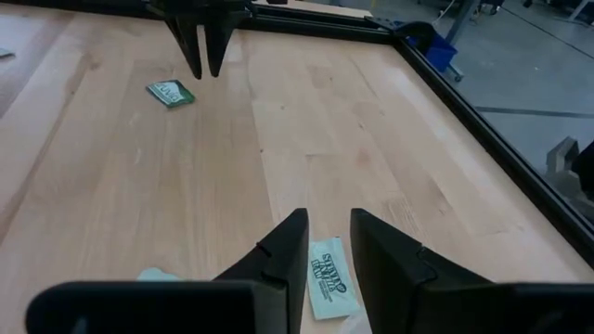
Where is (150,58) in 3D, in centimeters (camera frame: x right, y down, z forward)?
(-19.9, -14.6, 39.7)

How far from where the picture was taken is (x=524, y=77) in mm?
3108

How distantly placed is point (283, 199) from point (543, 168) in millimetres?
2337

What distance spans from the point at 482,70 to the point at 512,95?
43.3cm

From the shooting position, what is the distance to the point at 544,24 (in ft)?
14.921

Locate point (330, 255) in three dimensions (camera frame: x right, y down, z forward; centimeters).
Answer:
(2.5, 7.1, 24.3)

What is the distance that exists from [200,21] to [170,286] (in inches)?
12.66

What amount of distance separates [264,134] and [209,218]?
123mm

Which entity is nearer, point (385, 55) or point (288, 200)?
point (288, 200)

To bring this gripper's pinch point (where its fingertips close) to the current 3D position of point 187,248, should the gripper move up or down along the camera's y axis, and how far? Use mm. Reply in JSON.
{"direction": "down", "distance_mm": 42}

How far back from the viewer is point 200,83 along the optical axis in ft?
1.252

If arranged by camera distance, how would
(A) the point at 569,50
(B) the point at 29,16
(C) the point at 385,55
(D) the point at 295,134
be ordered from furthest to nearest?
(A) the point at 569,50 → (C) the point at 385,55 → (B) the point at 29,16 → (D) the point at 295,134

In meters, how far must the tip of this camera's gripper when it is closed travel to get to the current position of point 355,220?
0.014

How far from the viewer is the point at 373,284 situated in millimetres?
81

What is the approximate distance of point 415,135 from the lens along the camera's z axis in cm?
39.5

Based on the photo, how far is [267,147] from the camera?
0.323 meters

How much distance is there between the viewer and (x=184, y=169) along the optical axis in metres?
0.278

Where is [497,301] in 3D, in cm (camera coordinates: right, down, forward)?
(2.5, 1.7, 3.8)

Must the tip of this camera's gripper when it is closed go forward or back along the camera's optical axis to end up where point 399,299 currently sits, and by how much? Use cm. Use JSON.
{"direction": "back", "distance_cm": 4.3}

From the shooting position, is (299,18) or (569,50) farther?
(569,50)

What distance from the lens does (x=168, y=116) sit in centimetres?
32.4

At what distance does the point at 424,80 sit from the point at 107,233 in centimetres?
51.3

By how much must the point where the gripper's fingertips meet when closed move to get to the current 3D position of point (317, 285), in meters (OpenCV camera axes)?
(0.003, 0.069, 0.114)

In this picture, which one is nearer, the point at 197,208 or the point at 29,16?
the point at 197,208

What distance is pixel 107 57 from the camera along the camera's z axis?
37.9 cm

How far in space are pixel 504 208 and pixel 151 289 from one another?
0.385 metres

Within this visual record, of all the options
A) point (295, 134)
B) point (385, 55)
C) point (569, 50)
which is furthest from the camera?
point (569, 50)
